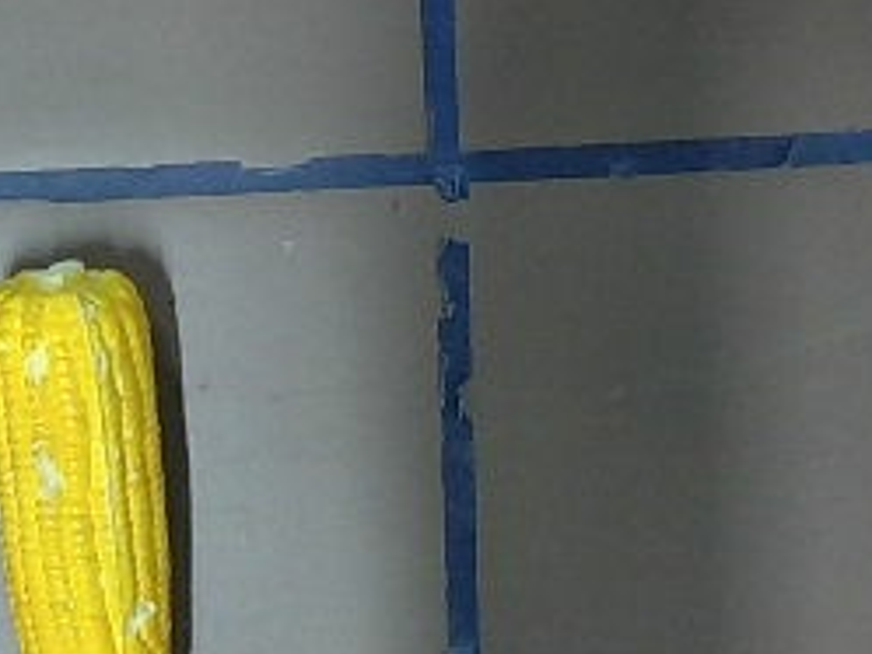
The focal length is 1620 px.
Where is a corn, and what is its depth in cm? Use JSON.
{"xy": [71, 410], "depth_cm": 45.7}
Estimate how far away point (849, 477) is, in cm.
50.7
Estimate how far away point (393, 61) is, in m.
0.486
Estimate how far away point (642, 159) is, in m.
0.490
